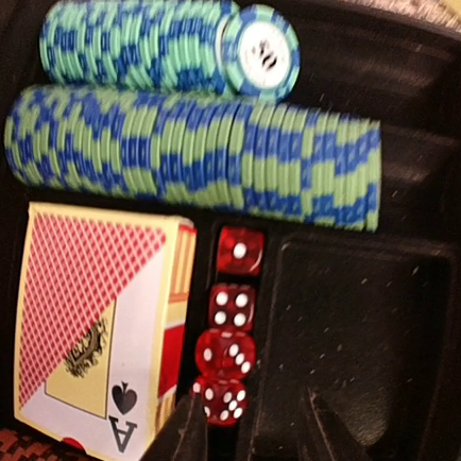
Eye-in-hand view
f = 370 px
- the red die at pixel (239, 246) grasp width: 1.6 cm
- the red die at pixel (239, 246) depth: 12.9 cm
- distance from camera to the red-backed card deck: 11.3 cm
